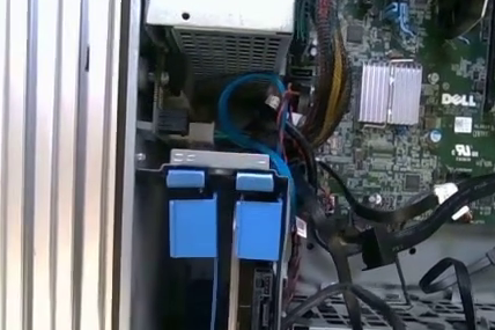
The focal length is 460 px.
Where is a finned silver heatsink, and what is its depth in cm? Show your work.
Location: (393, 82)
Edge pixels: (389, 123), (391, 61)
Span in pixels = √((391 − 389)² + (123 − 61)²) = 62 px
Physical span ≈ 4.4 cm
Depth = focal length × physical span ÷ span in pixels = 460 × 4.4 ÷ 62 = 32.6 cm
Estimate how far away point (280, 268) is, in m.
0.216
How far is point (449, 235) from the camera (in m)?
0.356
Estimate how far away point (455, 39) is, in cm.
33.3
